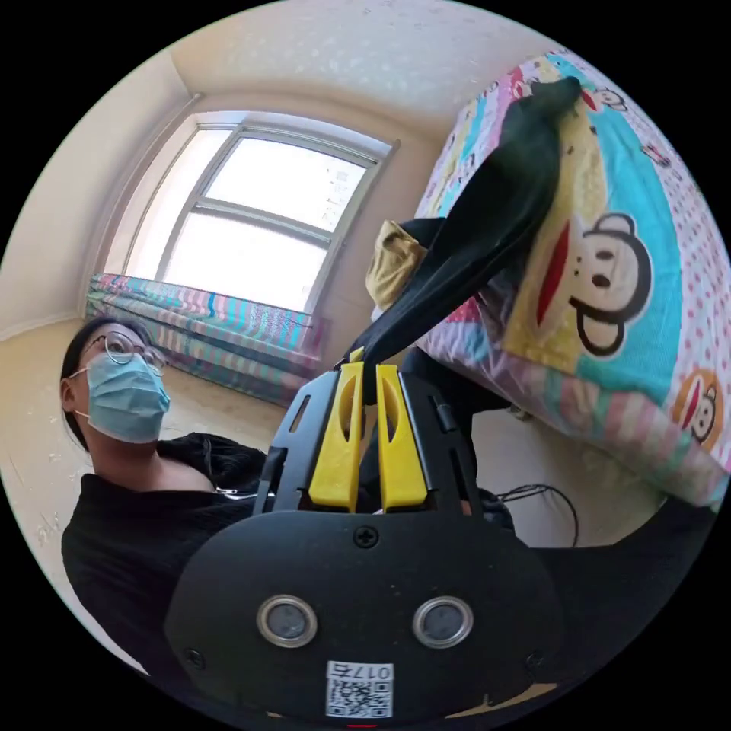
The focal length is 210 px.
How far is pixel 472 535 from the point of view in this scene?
42mm

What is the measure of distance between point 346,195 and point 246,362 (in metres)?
1.49

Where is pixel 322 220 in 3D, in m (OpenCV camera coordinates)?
(-0.341, -1.183, 1.392)

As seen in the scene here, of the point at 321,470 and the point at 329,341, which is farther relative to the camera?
the point at 329,341

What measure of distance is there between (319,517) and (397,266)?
0.70 metres

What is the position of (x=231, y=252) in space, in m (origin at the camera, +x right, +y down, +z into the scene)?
(-1.045, -0.933, 1.307)

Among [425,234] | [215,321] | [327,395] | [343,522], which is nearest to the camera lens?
[343,522]

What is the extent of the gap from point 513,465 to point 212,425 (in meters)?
1.57

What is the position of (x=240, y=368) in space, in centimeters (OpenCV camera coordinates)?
(-80.8, -2.8, 122.8)

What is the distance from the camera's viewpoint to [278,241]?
1369 mm

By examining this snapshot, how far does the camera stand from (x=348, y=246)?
52.35 inches

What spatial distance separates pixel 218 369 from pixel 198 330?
302 mm

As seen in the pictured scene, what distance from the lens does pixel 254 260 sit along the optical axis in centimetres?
136.9

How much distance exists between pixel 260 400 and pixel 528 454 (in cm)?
163.2

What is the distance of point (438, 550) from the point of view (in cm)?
4.0

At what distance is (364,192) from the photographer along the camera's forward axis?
1.23m

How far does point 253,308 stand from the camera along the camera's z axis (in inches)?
52.06

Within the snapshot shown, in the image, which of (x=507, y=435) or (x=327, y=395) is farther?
(x=507, y=435)

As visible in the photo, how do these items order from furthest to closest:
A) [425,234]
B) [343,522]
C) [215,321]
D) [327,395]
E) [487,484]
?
[215,321]
[487,484]
[425,234]
[327,395]
[343,522]

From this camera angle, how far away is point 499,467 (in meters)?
0.89

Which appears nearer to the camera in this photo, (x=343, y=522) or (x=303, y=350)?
(x=343, y=522)

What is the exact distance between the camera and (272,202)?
126.5 centimetres
